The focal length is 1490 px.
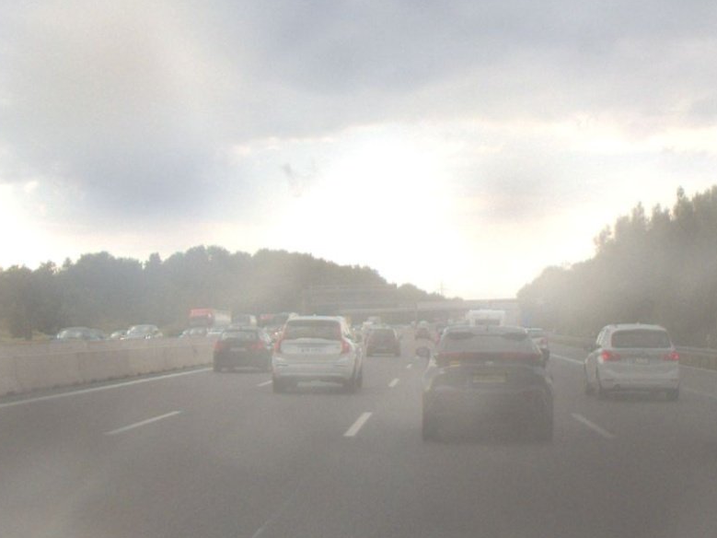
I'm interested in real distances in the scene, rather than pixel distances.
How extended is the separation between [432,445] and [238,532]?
8025mm

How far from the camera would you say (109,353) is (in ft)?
144

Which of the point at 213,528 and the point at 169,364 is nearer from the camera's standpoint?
the point at 213,528

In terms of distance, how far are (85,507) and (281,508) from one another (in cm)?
164

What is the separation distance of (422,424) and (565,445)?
183 centimetres

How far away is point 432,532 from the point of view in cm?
1077

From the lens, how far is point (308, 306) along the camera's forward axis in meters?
33.2

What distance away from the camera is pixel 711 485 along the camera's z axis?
1411 cm

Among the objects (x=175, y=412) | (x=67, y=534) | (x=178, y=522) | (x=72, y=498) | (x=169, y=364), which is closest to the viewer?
(x=67, y=534)

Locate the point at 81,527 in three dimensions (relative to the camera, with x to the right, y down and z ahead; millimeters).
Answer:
(-2051, 1833, 11126)

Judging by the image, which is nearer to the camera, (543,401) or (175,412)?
(543,401)

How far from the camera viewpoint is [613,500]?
12.9 m

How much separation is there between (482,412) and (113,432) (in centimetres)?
551

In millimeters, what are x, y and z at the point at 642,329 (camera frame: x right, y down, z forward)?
(5951, 1209, 30808)

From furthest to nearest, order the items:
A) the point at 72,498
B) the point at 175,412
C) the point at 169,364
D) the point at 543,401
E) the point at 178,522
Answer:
1. the point at 169,364
2. the point at 175,412
3. the point at 543,401
4. the point at 72,498
5. the point at 178,522

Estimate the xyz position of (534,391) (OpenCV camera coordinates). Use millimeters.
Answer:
(2226, 1481, 18665)

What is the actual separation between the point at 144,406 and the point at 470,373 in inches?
402

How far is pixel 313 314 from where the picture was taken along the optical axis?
33.4 m

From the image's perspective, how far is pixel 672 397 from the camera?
30.8 meters

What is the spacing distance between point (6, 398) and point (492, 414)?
13.9 meters

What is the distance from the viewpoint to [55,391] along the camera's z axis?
33.3 m

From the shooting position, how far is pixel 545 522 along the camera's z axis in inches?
449

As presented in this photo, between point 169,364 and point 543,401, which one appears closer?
point 543,401
